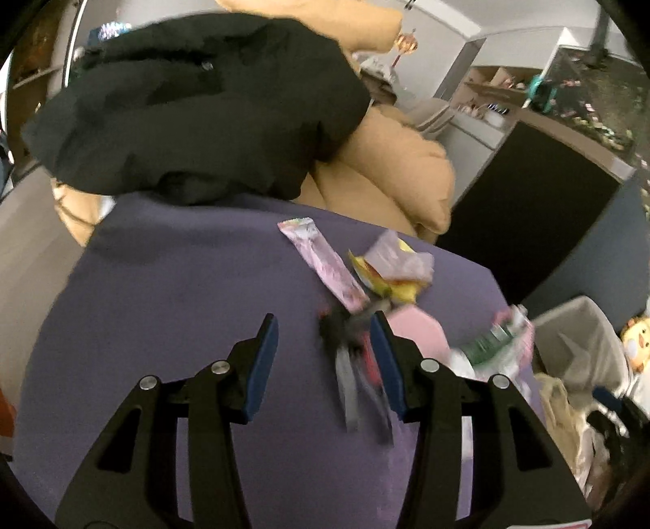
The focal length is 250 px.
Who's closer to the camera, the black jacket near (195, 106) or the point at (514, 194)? the black jacket near (195, 106)
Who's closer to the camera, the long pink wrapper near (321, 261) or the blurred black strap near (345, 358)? the blurred black strap
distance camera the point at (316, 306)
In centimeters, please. 20 cm
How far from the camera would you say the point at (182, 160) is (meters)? 0.19 m
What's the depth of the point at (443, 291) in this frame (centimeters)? 28 cm
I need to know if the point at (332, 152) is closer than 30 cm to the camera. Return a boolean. false
